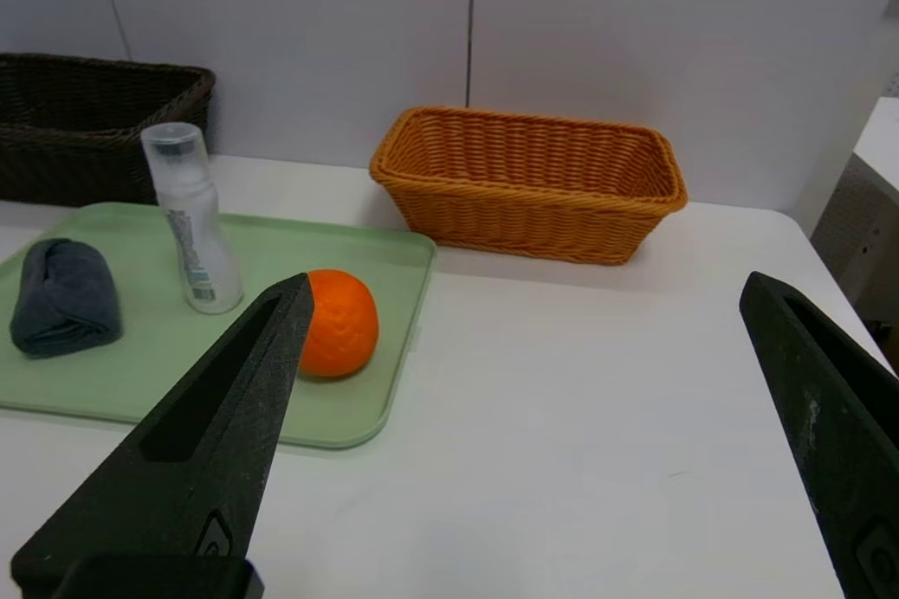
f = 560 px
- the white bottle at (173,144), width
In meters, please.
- 0.04 meters
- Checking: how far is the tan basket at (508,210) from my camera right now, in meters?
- 0.52 meters
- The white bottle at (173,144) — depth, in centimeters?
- 39 centimeters
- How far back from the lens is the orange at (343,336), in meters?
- 0.38 meters
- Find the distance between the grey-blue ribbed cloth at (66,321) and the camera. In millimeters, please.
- 414 millimeters
